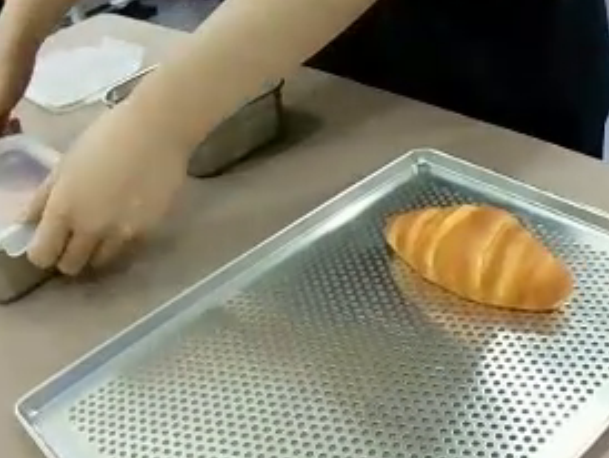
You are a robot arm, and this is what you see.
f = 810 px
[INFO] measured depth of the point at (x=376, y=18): 31.2 inches.
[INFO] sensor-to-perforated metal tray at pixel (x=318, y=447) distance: 17.8 inches.
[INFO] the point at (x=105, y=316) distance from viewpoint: 23.7 inches.
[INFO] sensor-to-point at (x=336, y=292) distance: 22.4 inches.
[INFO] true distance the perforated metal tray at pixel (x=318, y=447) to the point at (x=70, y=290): 11.3 inches.
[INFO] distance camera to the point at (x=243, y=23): 22.5 inches.
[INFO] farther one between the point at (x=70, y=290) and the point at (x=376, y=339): The point at (x=70, y=290).
